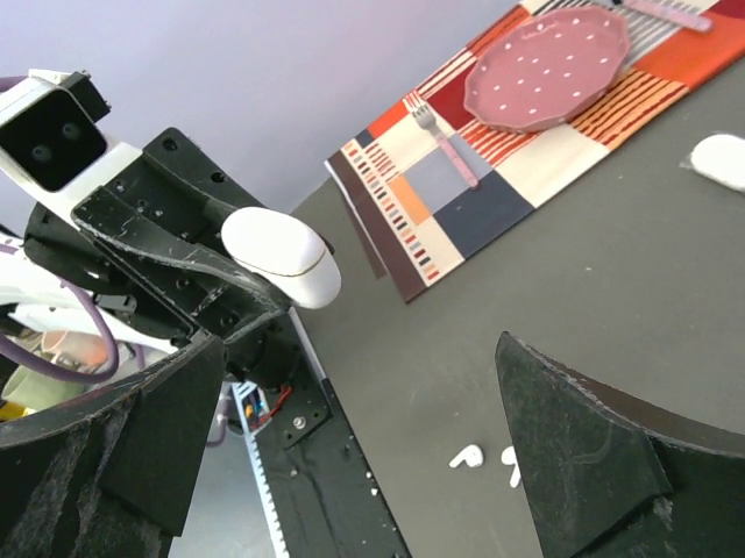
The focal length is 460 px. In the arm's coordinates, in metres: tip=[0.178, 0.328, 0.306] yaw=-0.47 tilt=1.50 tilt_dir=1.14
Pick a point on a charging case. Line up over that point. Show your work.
Charging case: at (268, 241)
Spot straight below the gripper: (551, 496)
Error right in the picture ~ -0.035 m
Error up in the picture ~ 0.049 m
Picture right, in the arm's axes = (cos(yaw), sin(yaw)) = (cos(-0.47), sin(-0.47)) = (0.892, -0.453)
Picture up, in the arm's axes = (-sin(yaw), cos(yaw)) = (0.453, 0.892)
Move = error right * picture right + error up * picture up = -0.035 * (0.892, -0.453) + 0.049 * (0.453, 0.892) = (-0.009, 0.060) m
Target = tip + move = (0.178, 0.328) + (-0.009, 0.060) = (0.169, 0.388) m
Length of the move = sqrt((-0.009)**2 + 0.060**2) = 0.061 m
Lined up already (within 0.02 m)? 0.061 >= 0.02, so no
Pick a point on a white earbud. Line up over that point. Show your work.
White earbud: at (472, 453)
Spot straight below the gripper: (551, 496)
Error right in the picture ~ -0.057 m
Error up in the picture ~ 0.038 m
Picture right, in the arm's axes = (cos(yaw), sin(yaw)) = (cos(-0.47), sin(-0.47)) = (0.892, -0.453)
Picture up, in the arm's axes = (-sin(yaw), cos(yaw)) = (0.453, 0.892)
Move = error right * picture right + error up * picture up = -0.057 * (0.892, -0.453) + 0.038 * (0.453, 0.892) = (-0.034, 0.060) m
Target = tip + move = (0.178, 0.328) + (-0.034, 0.060) = (0.144, 0.388) m
Length of the move = sqrt((-0.034)**2 + 0.060**2) = 0.069 m
Lined up already (within 0.02 m)? 0.069 >= 0.02, so no
